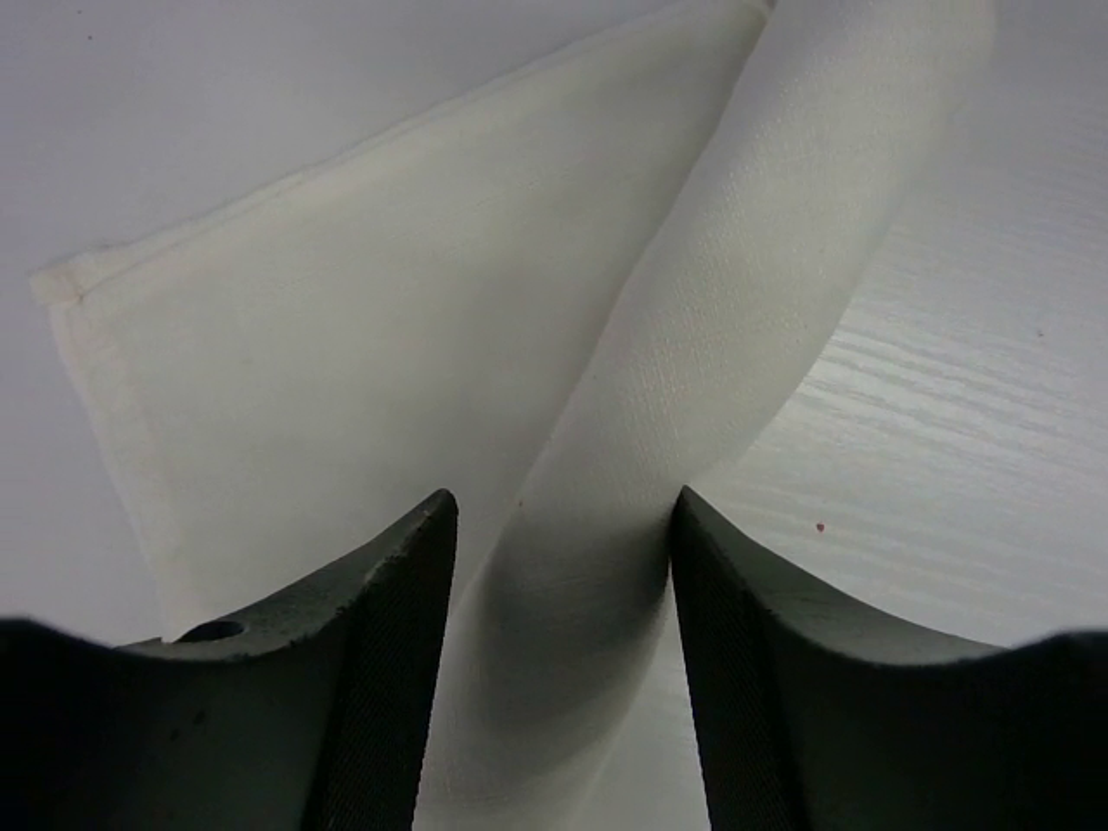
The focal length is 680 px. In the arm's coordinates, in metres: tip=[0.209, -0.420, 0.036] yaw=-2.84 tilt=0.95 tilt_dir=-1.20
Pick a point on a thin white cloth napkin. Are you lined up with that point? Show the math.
Thin white cloth napkin: at (551, 295)
Going straight down, the gripper lands at: (556, 502)
Gap right in the picture: about -0.004 m
Gap up in the picture: about 0.051 m
Picture right, in the arm's axes = (cos(yaw), sin(yaw)) = (cos(-2.84), sin(-2.84)) = (-0.955, -0.297)
Picture up, in the arm's axes = (-sin(yaw), cos(yaw)) = (0.297, -0.955)
Move = gap right * picture right + gap up * picture up = -0.004 * (-0.955, -0.297) + 0.051 * (0.297, -0.955) = (0.019, -0.048) m
Goal = tip + move = (0.209, -0.420) + (0.019, -0.048) = (0.228, -0.468) m
Distance to move = sqrt(0.019^2 + (-0.048)^2) = 0.052 m
Lined up (within 0.02 m)? 0.052 >= 0.02, so no
